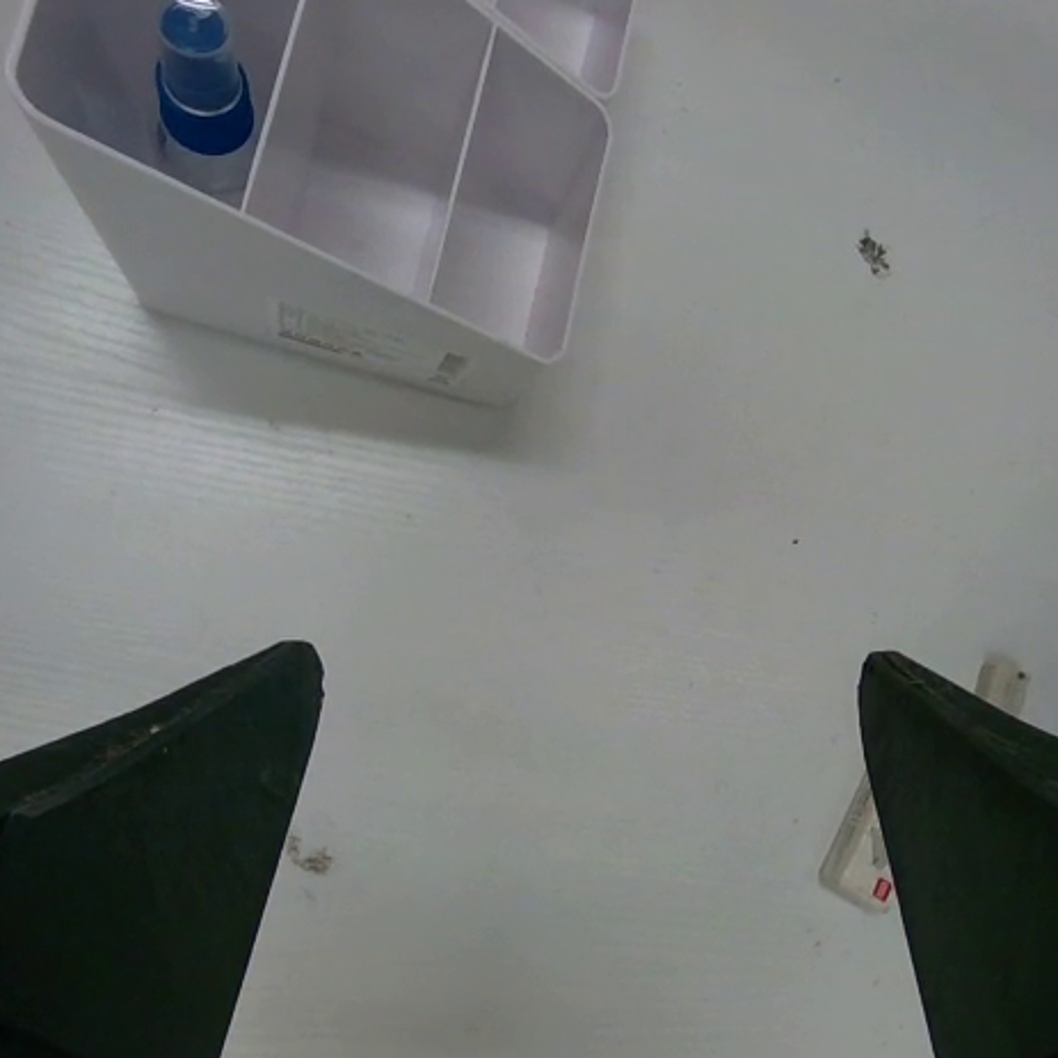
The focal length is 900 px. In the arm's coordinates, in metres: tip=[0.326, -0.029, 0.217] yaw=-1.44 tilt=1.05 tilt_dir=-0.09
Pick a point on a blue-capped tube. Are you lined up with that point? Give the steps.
Blue-capped tube: pixel (199, 92)
Where the gripper would land, going straight down: (412, 667)
Offset right in the image ≈ -0.073 m
Offset up in the image ≈ 0.140 m
Image right, in the arm's axes = (cos(yaw), sin(yaw)) = (cos(-1.44), sin(-1.44)) = (0.130, -0.991)
Image up, in the arm's axes = (-sin(yaw), cos(yaw)) = (0.991, 0.130)
Move = offset right · image right + offset up · image up = -0.073 · (0.130, -0.991) + 0.140 · (0.991, 0.130) = (0.129, 0.091) m
Goal = tip + move = (0.326, -0.029) + (0.129, 0.091) = (0.455, 0.062) m
Distance to move = √(0.129² + 0.091²) = 0.158 m
Lined up (within 0.02 m)? 0.158 ≥ 0.02, so no
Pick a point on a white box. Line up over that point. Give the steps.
White box: pixel (353, 321)
Where the gripper would land, going straight down: (412, 667)
Offset right in the image ≈ -0.031 m
Offset up in the image ≈ 0.109 m
Image right, in the arm's axes = (cos(yaw), sin(yaw)) = (cos(-1.44), sin(-1.44)) = (0.130, -0.991)
Image up, in the arm's axes = (-sin(yaw), cos(yaw)) = (0.991, 0.130)
Move = offset right · image right + offset up · image up = -0.031 · (0.130, -0.991) + 0.109 · (0.991, 0.130) = (0.104, 0.045) m
Goal = tip + move = (0.326, -0.029) + (0.104, 0.045) = (0.430, 0.016) m
Distance to move = √(0.104² + 0.045²) = 0.113 m
Lined up already (within 0.02 m)? 0.113 ≥ 0.02, so no
